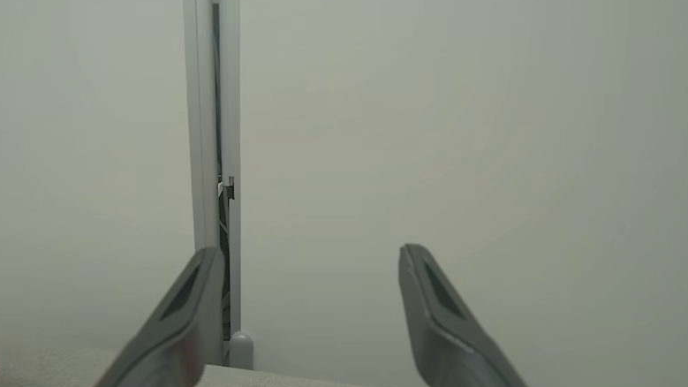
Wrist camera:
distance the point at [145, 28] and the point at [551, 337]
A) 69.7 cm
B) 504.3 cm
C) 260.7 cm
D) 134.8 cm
A
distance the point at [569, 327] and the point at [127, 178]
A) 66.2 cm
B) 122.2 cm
A
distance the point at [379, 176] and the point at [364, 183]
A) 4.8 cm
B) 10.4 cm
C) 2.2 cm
C
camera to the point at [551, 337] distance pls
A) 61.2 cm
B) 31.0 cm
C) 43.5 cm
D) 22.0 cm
A
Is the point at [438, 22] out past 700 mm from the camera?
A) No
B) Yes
A
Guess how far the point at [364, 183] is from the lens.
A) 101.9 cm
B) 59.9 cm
B
